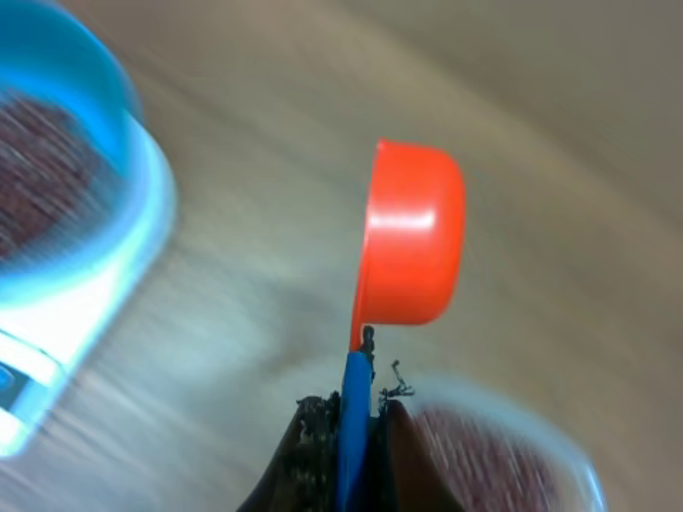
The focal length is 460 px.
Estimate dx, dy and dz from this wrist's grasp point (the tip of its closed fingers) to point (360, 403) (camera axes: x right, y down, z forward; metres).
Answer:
(-0.002, -0.008, -0.012)

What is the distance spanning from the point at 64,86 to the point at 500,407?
0.356m

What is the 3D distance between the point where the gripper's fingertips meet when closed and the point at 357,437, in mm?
17

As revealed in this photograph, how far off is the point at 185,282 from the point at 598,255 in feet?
1.161

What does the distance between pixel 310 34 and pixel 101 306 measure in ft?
0.914

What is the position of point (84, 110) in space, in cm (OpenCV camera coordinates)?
(-16.5, -9.4, 30.4)

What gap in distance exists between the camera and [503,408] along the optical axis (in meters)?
0.314

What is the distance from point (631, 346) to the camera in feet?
1.288

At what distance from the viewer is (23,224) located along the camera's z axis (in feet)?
0.917

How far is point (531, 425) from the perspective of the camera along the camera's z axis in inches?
12.11

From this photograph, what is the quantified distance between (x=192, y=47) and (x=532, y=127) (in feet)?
1.018

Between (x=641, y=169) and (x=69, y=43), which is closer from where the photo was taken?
(x=69, y=43)

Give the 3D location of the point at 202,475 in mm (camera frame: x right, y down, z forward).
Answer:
(-90, 143, 306)

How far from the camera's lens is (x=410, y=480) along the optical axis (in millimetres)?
61

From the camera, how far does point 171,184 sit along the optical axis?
1.142ft

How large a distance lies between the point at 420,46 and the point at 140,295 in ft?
1.061

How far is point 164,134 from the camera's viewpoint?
0.357 meters

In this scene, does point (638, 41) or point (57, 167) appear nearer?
point (57, 167)

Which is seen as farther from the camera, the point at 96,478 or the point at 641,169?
the point at 641,169

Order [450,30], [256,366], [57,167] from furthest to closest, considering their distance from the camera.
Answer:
[450,30] > [256,366] > [57,167]

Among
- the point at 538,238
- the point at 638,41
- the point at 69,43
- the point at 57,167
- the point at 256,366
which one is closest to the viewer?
the point at 69,43

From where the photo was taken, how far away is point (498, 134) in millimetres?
419

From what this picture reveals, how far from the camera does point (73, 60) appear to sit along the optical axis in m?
0.281

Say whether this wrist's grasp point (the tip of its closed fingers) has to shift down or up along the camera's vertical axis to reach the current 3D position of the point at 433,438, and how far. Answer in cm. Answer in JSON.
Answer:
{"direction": "down", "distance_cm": 9.0}

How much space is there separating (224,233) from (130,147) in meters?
0.085

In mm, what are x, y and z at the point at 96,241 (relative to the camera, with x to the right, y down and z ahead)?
(-149, -9, 290)

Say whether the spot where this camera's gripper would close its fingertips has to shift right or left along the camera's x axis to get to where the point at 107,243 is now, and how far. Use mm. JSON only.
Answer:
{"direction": "left", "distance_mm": 150}
